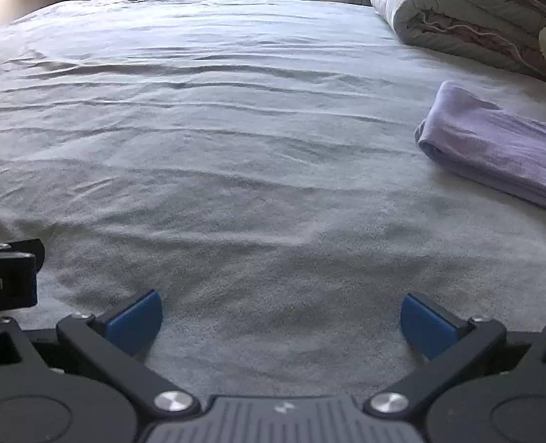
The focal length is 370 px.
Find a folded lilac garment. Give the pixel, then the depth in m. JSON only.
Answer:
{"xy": [521, 155], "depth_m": 0.233}

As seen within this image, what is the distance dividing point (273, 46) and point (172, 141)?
13.42 inches

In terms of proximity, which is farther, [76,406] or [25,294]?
[25,294]

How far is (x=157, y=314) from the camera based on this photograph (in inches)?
5.35

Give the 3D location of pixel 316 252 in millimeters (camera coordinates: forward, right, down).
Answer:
(174, 21, 15)

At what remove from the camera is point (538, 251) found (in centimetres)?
17.3

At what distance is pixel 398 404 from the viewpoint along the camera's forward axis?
0.057m

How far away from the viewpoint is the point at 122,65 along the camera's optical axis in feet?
1.375

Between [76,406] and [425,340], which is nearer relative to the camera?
[76,406]

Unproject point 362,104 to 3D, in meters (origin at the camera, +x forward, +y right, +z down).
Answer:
(0.337, 0.086, -0.113)

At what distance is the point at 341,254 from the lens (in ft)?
0.568

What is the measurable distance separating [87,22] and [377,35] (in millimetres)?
770

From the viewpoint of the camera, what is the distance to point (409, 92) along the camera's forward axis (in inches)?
14.86

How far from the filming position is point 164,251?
6.69 inches

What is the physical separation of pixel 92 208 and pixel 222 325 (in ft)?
0.357

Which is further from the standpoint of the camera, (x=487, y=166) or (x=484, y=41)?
(x=484, y=41)

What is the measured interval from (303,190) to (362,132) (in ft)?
0.345

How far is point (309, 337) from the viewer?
0.449 feet

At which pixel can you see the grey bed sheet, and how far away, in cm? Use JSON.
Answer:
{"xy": [205, 125], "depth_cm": 28.1}
